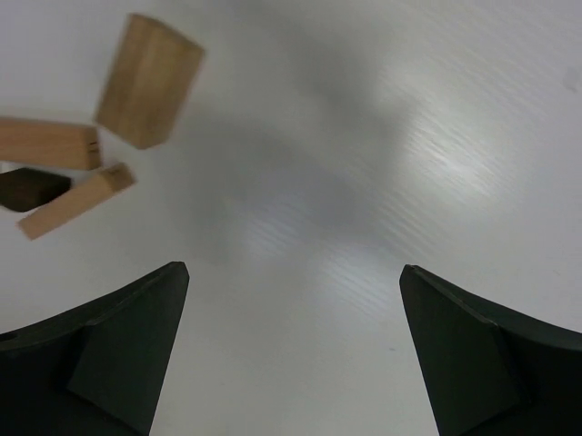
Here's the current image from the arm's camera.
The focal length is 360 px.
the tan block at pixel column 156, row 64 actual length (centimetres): 6.2
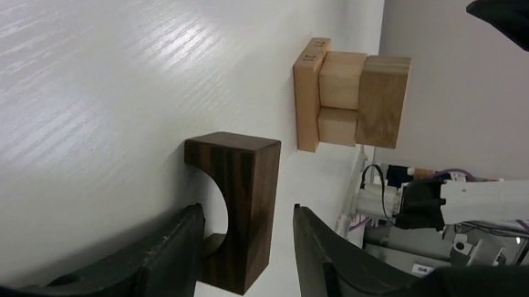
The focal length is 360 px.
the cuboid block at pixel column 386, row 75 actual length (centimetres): 6.4
